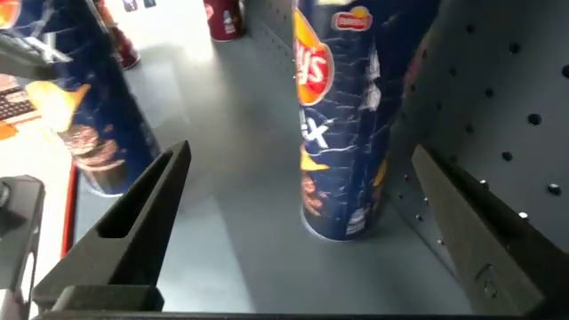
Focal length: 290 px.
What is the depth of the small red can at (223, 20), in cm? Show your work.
Real size ≈ 6.1 cm
Endpoints: (207, 20), (243, 20)
Size in pixels = 243 - 207 = 36 px
Distance from the camera = focal length · real size / size in pixels = 290 · 6.1 / 36 = 49.1 cm
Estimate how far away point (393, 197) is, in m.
0.270
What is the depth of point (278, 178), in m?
0.305
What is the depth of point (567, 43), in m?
0.117
